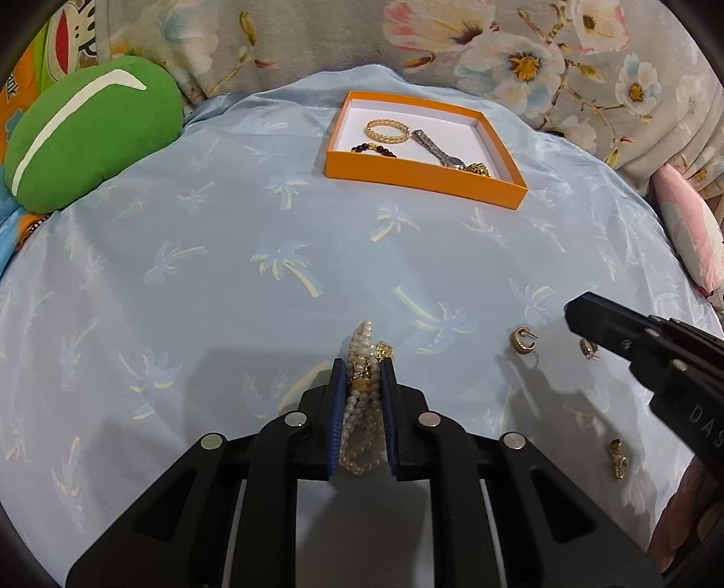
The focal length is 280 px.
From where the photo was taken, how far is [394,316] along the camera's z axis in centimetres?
15.5

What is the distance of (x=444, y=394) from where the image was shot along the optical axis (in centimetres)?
12.8

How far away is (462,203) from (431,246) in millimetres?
86

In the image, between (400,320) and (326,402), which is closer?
(326,402)

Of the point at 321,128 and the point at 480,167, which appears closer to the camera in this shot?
the point at 480,167

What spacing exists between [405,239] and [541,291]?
0.114 metres

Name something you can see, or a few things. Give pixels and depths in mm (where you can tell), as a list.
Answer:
- orange tray [420,175]: 240 mm
- green cushion [86,135]
- dark bead bracelet [374,147]
- pearl necklace [362,407]
- pink pillow [688,235]

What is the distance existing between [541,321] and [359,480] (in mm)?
155

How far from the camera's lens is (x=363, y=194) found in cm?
23.4

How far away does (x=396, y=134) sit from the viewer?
31.7cm

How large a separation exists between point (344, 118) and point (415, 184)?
0.485 feet

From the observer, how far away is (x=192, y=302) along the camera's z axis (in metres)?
0.145

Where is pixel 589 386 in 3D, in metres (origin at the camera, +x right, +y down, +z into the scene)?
(0.153, 0.062, 0.133)

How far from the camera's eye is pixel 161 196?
0.210 meters

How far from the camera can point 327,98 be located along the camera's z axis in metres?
0.345

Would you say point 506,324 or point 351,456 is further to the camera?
point 506,324

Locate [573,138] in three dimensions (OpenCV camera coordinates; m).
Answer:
(0.477, -0.351, 0.418)

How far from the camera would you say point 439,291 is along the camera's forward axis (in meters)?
0.172
